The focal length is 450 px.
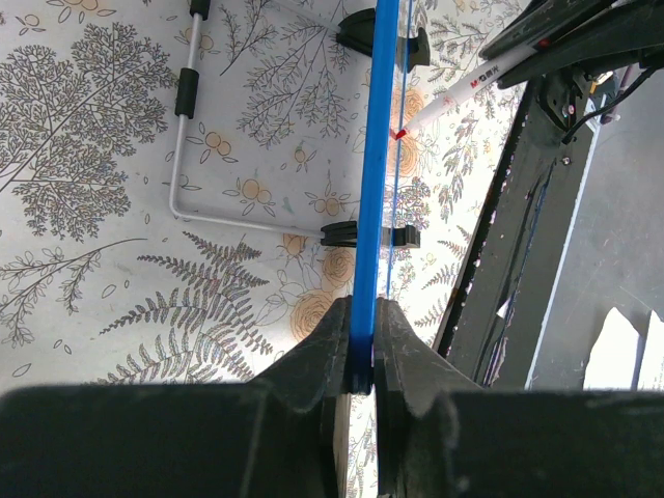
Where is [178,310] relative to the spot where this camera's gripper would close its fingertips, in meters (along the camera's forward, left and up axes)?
(0.117, 0.100, -0.015)

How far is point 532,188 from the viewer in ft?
1.455

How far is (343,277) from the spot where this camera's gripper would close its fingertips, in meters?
0.175

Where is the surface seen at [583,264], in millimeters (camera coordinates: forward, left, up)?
(495, -295, -17)

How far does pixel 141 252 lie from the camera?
0.838 ft

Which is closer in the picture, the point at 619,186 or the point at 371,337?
the point at 371,337

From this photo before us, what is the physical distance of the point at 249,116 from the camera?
0.945ft

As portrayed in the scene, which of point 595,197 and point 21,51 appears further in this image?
point 595,197

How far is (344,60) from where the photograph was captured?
32.5cm

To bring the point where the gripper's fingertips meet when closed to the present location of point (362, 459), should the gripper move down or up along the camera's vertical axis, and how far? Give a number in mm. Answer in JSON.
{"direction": "down", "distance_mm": 138}

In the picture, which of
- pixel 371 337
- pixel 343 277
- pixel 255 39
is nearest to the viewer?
pixel 371 337

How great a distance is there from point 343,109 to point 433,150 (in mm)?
93

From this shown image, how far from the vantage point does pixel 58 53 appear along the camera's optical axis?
0.237 meters

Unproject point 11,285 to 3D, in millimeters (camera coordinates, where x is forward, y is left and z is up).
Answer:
(227, 152, -18)

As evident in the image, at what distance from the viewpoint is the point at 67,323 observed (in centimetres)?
23.8

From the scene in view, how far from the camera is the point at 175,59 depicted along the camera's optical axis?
0.266m

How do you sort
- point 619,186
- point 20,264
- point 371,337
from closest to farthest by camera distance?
1. point 371,337
2. point 20,264
3. point 619,186

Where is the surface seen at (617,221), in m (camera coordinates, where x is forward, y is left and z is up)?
(0.540, -0.369, 0.036)

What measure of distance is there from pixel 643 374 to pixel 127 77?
2.172 feet

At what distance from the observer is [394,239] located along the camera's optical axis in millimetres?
316

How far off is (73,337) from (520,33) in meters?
0.261

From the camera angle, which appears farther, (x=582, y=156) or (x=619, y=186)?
(x=619, y=186)

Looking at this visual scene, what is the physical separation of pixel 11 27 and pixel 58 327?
0.146 metres

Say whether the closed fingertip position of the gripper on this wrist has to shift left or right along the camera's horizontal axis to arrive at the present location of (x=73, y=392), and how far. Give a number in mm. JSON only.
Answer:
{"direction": "left", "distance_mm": 32}

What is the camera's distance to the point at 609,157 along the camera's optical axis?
52.9cm

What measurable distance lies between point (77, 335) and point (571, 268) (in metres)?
0.468

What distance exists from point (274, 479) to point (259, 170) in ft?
0.870
